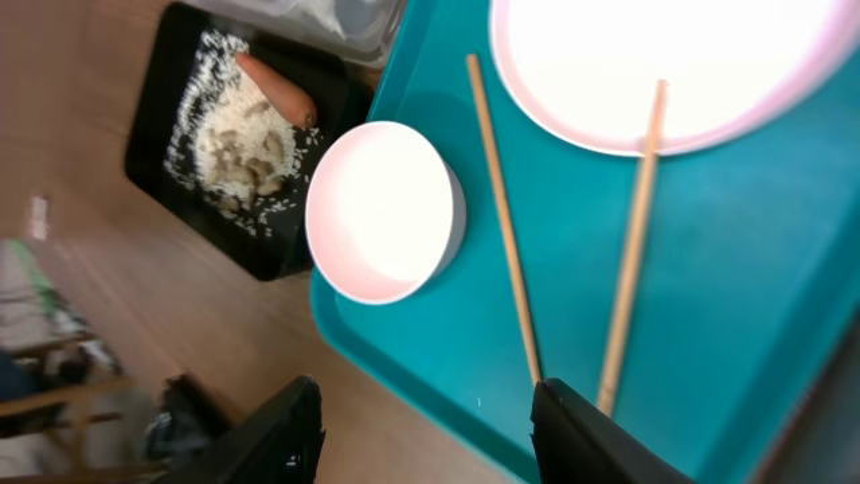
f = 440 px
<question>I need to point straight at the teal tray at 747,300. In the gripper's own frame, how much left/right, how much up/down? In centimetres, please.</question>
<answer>Right by 16.7 centimeters; down by 5.1 centimeters</answer>
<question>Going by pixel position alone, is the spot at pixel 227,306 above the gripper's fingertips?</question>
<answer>Yes</answer>
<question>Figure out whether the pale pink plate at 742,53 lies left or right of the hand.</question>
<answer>Right</answer>
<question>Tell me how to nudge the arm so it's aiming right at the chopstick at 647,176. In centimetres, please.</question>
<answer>Right by 11.4 centimeters; up by 0.7 centimeters</answer>
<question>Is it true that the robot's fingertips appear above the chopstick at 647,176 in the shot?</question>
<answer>No</answer>
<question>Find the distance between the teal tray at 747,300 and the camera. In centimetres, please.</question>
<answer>22.6 centimeters</answer>
